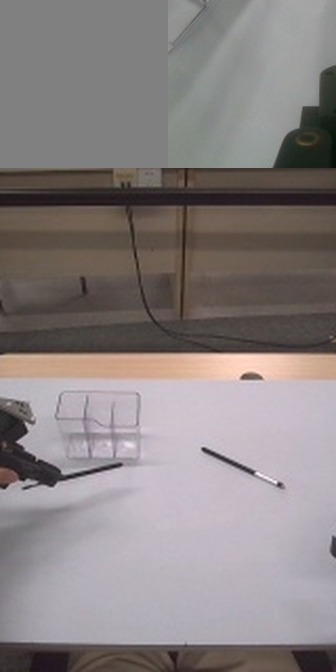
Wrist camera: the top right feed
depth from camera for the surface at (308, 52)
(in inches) 7.4 in.
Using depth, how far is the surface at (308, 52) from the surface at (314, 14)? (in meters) Straight line: 0.028 m.
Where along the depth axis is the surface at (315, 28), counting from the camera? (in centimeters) Estimated at 19.3 cm.
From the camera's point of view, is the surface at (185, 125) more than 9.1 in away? Nope
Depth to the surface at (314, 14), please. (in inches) I'd estimate 7.7 in.
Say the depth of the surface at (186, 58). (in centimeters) Roughly 18.6 cm from the viewpoint.
